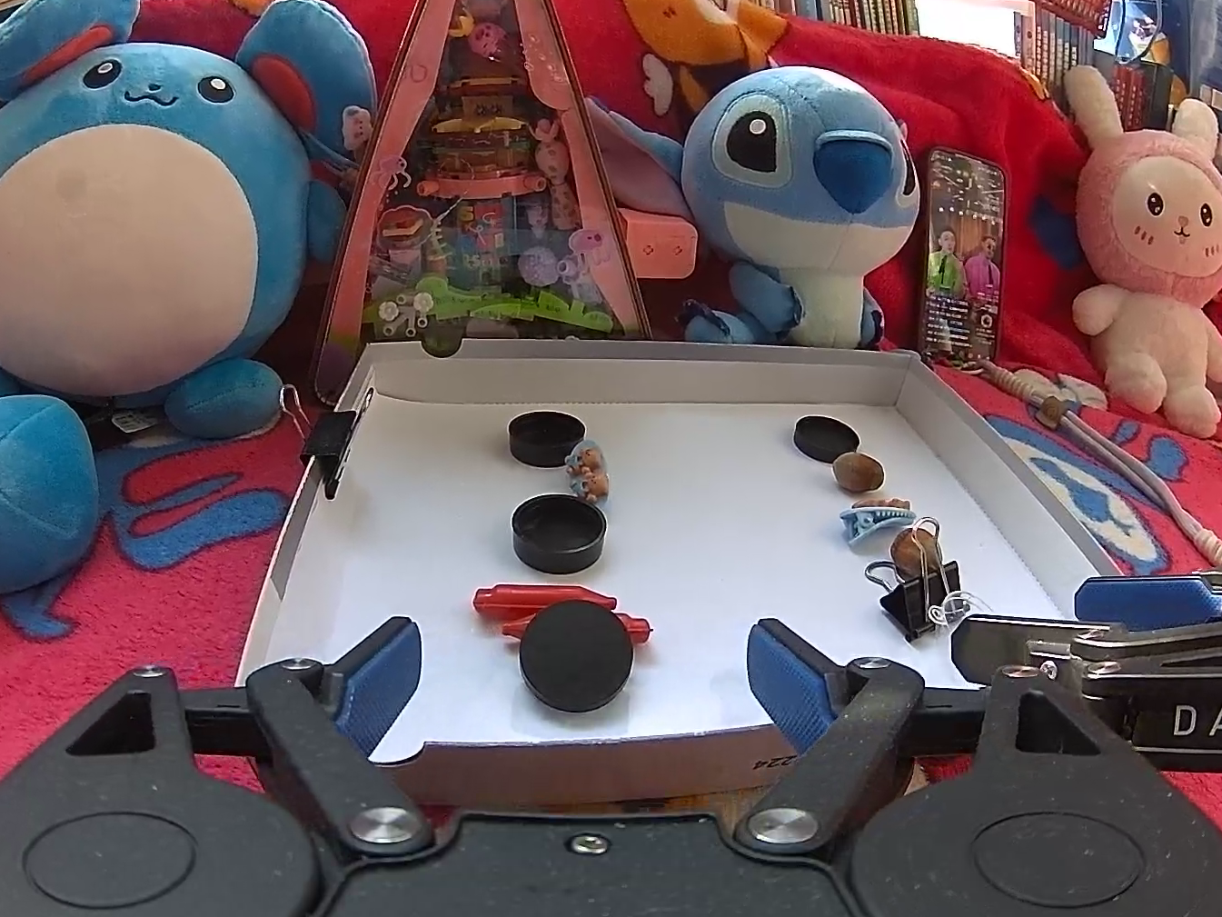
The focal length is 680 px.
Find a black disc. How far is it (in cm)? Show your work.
Location: (574, 644)
Edge pixels: (520, 656), (632, 656)
Apparent size = 632 − 520 = 112 px
True size ≈ 3.3 cm
Depth = focal length × true size ÷ apparent size = 680 × 3.3 ÷ 112 = 20.0 cm
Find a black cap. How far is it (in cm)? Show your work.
Location: (539, 439)
Edge pixels: (509, 438), (582, 438)
Apparent size = 582 − 509 = 73 px
True size ≈ 3.2 cm
Depth = focal length × true size ÷ apparent size = 680 × 3.2 ÷ 73 = 29.8 cm
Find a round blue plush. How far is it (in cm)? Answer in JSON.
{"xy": [9, 472], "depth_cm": 17.6}
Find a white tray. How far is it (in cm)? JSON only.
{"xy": [726, 537], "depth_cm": 26.3}
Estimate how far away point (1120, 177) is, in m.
0.385
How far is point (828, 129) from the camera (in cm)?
29.8
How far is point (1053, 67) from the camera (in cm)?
42.0
